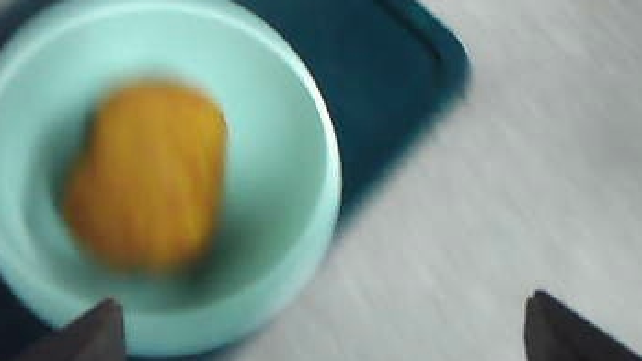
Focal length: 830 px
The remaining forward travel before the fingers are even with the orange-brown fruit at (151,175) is 17 cm.
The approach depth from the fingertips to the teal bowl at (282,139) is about 19 cm.
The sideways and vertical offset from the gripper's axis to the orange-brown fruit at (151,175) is 6 cm to the left and 5 cm down.
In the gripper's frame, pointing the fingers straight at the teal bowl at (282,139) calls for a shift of 2 cm to the left and 5 cm down.
